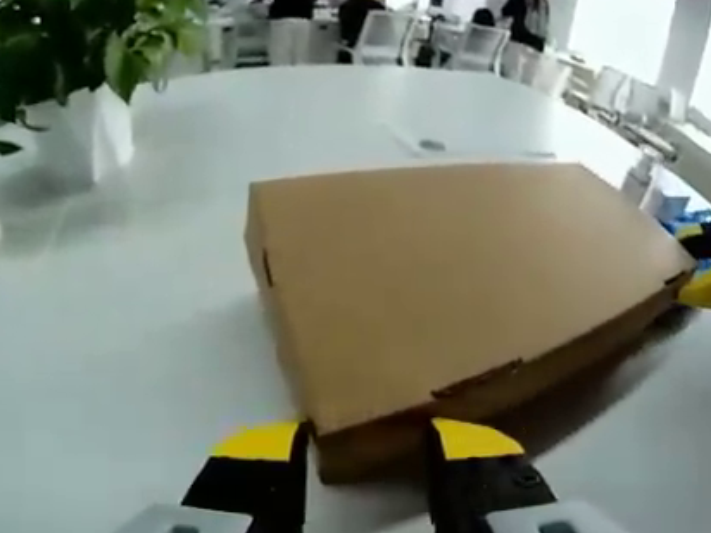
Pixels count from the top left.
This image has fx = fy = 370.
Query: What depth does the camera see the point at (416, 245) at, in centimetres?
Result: 16.6
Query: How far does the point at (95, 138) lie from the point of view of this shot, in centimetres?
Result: 34.1
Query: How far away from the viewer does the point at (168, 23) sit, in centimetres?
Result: 33.7
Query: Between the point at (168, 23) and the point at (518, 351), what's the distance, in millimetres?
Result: 494
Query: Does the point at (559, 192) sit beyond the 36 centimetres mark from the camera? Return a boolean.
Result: False
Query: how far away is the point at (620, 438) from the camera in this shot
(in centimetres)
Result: 18.4
